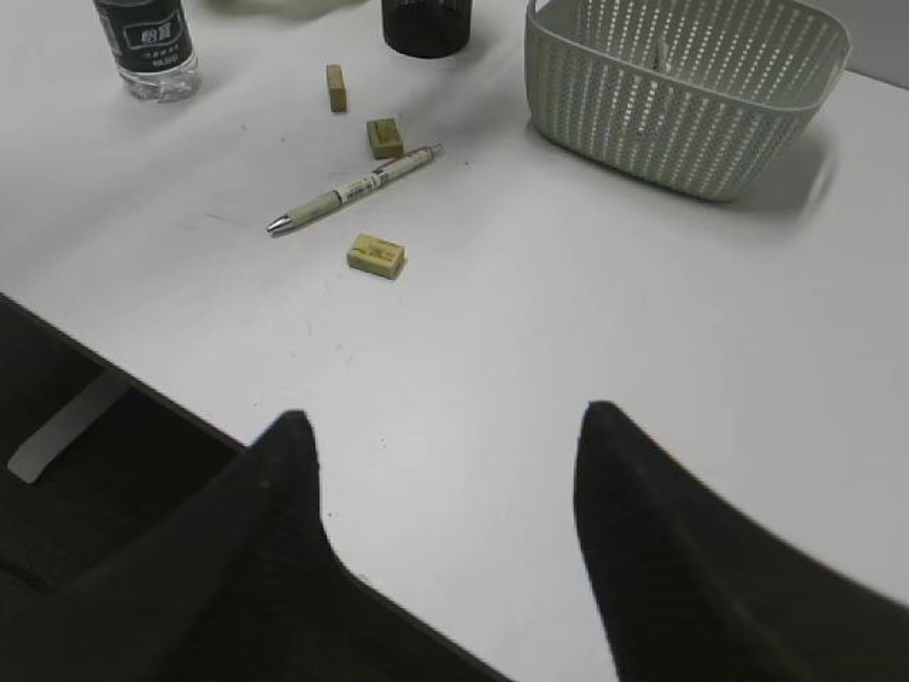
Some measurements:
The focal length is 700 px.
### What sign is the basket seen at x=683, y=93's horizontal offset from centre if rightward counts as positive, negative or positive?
positive

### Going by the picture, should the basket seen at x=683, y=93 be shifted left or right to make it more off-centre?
right

